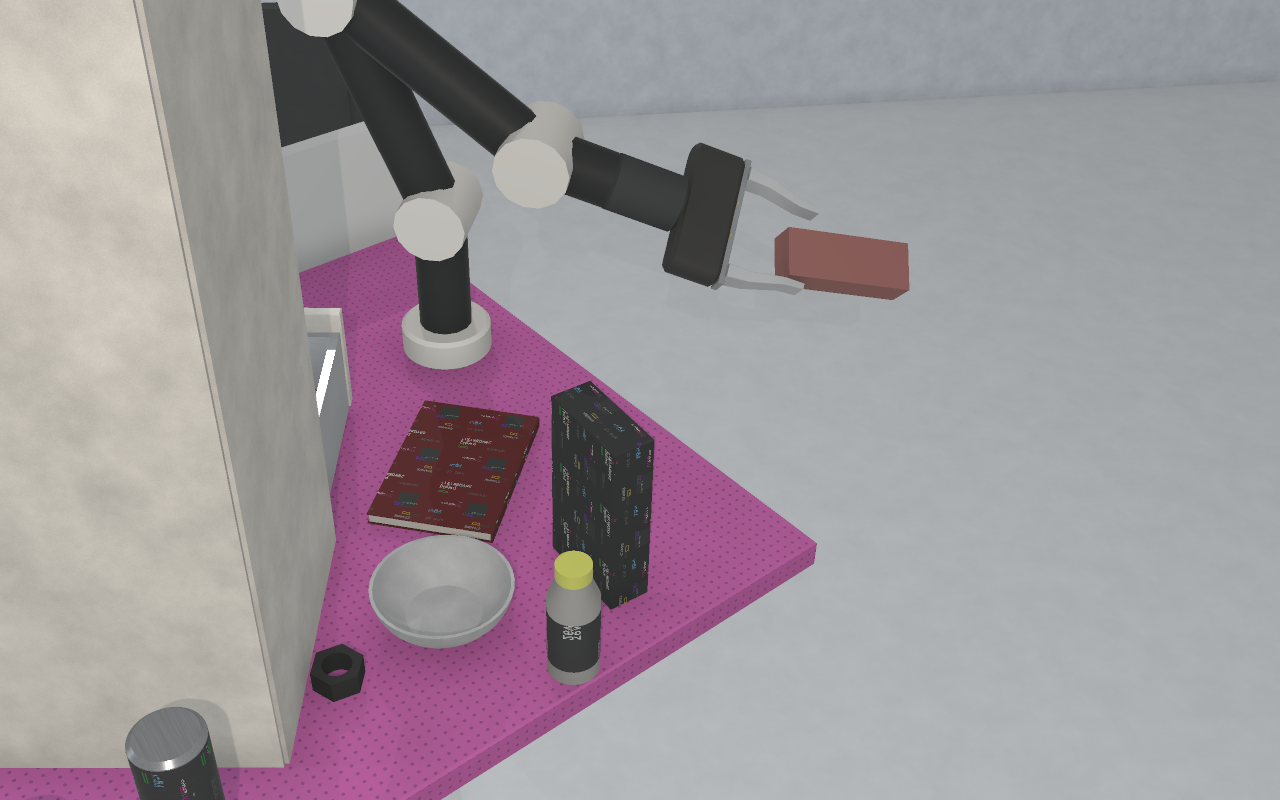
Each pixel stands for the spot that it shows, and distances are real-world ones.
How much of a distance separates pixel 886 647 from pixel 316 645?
4.845 feet

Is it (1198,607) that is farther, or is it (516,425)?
(1198,607)

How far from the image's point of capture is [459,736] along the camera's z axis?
3.629 feet

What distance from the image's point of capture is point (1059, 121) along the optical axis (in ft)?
13.42

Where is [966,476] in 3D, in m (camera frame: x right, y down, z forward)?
(0.654, 0.153, 2.826)

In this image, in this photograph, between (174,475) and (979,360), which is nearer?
(174,475)

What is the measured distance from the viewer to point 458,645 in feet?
3.79

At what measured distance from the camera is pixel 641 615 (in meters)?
1.21

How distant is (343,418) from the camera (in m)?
1.38

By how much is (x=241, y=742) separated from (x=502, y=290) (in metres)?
2.30

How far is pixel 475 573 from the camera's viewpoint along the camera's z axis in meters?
1.23

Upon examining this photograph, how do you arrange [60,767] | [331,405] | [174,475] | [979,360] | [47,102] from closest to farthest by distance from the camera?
[47,102] < [174,475] < [60,767] < [331,405] < [979,360]

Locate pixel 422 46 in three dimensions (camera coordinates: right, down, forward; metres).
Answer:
(-0.196, -0.318, 1.270)

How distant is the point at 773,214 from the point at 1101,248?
2.705 feet

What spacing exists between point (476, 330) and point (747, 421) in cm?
152.0

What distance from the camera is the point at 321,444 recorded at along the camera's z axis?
1.20 metres

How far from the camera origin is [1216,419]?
118.02 inches

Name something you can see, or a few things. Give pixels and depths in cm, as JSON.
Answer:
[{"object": "bottle", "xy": [573, 620], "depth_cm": 110.4}, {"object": "box", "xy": [602, 490], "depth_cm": 115.0}]
